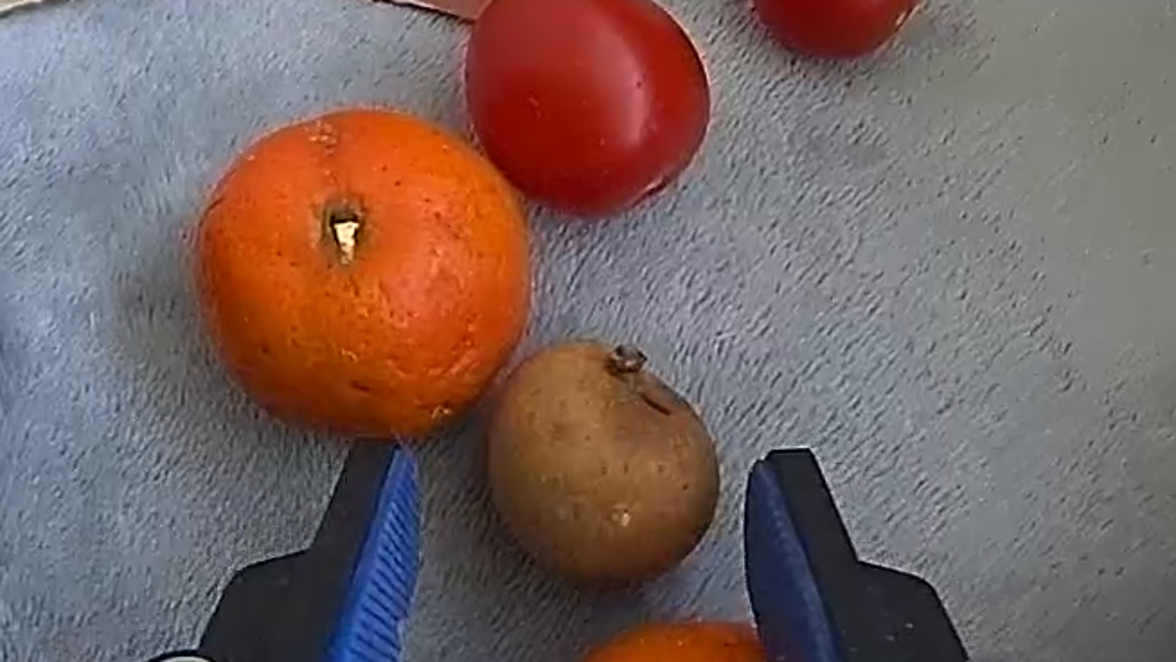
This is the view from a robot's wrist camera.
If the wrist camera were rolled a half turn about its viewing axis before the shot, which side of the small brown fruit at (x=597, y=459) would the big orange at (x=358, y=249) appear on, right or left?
right
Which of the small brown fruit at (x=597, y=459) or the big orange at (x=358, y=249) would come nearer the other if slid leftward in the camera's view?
the small brown fruit
